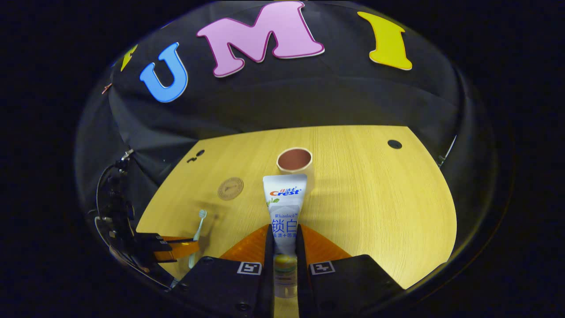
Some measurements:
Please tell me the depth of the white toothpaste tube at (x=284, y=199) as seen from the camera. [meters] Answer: Close to 0.139 meters.
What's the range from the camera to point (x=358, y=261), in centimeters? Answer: Estimated at 5.7 centimeters.
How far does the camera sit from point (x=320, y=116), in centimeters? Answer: Depth: 49.7 centimeters.
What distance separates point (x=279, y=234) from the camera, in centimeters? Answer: Somewhere near 11.6 centimeters.
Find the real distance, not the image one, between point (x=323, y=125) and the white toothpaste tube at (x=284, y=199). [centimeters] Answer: My estimate is 47.5 centimeters.
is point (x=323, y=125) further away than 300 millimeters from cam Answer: yep
